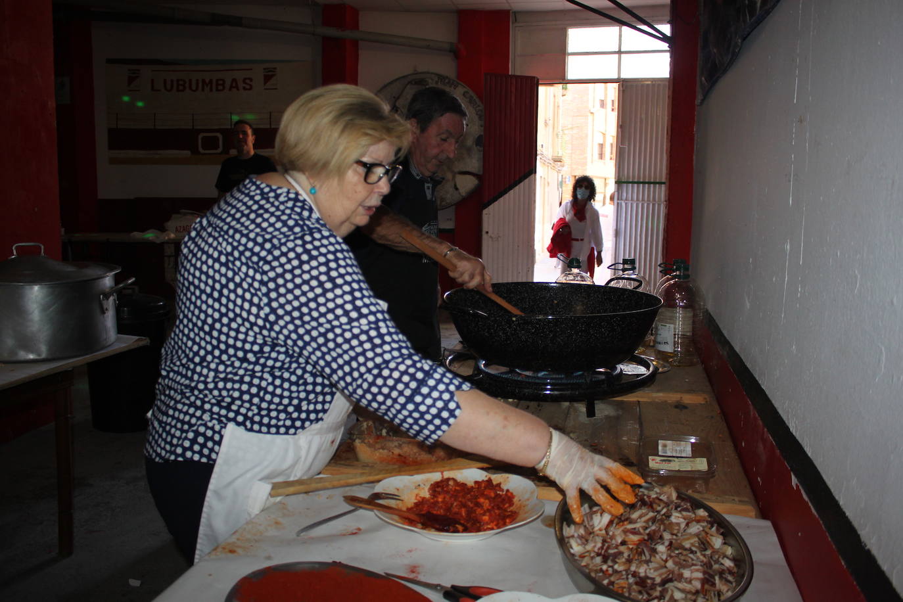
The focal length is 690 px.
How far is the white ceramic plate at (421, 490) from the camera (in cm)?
142.1
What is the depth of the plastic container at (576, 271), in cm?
324.7
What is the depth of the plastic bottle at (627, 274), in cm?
310.7
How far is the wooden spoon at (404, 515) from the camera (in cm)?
130.1
